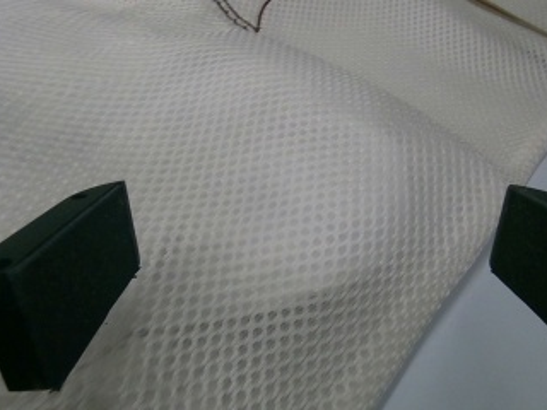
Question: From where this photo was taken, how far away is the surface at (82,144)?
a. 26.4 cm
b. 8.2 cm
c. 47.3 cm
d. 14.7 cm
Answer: d. 14.7 cm

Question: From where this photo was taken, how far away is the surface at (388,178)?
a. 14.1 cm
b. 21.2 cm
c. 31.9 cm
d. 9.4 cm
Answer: a. 14.1 cm

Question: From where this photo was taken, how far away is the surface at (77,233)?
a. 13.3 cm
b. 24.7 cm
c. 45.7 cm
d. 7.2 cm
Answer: d. 7.2 cm

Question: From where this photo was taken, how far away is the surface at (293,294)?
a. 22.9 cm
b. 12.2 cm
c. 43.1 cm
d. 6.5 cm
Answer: b. 12.2 cm

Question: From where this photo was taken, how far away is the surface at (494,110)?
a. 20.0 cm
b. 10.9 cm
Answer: a. 20.0 cm

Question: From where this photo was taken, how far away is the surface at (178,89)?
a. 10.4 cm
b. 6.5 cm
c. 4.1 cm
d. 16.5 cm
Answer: d. 16.5 cm

